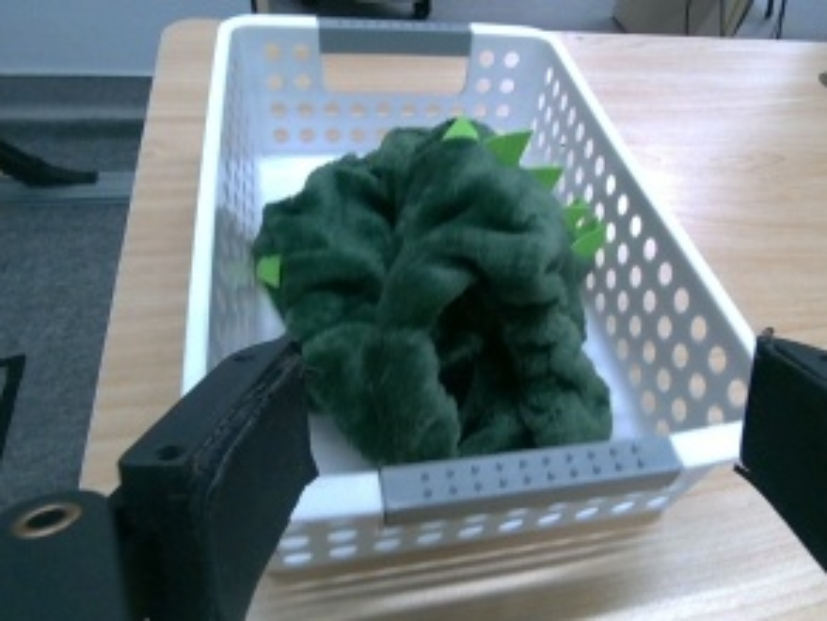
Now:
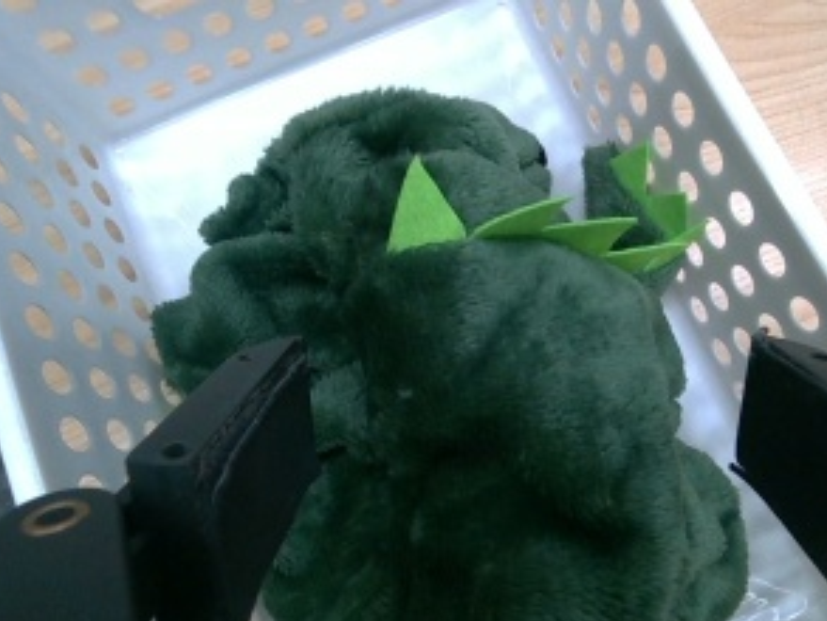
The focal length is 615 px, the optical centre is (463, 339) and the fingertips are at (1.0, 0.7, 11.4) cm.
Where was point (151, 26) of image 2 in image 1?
[322, 94]
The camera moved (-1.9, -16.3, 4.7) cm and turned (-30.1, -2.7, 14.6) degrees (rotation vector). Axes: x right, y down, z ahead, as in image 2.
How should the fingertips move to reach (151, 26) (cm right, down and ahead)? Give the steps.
Same point in image 1: (322, 94)
Lens distortion: small
Without the rotation = (322, 94) rotated by (30.1, 2.7, -14.6) degrees = (159, -353)
Disparity in y = -353 - 26 = -379 px
Pixels from centre = -353 - 339 = -692 px
Depth = (focal length · move down - pixels from centre · move ahead) / disparity = (615 · (-16.3) - (-692) · 4.7) / (-379) = (-10024.5 - (-3252.4)) / (-379) = -6772.1 / (-379) = 17.9 cm
Right of the camera ≈ -9.3 cm
Down from the camera ≈ -9.3 cm
Offset = (right, down, depth) - fingertips = (-9.3, -9.3, 17.9) - (1.0, 0.7, 11.4) = (-10.3, -10.0, 6.5) cm
Between the fingers? no
